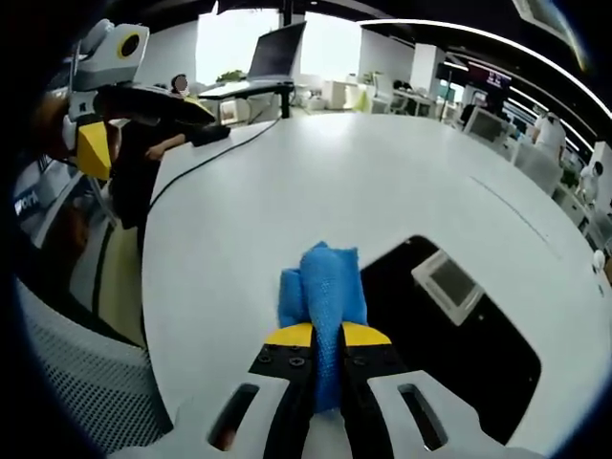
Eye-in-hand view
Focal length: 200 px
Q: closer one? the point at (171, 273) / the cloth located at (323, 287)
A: The cloth located at (323, 287)
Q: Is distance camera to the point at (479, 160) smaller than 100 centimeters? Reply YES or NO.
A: YES
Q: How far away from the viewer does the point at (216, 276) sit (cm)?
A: ~15.6 centimeters
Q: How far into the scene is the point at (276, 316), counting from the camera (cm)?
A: ~13.7 centimeters
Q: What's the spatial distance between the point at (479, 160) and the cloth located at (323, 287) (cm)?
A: ~65.6 centimeters
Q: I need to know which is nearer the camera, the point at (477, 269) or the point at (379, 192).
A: The point at (477, 269)
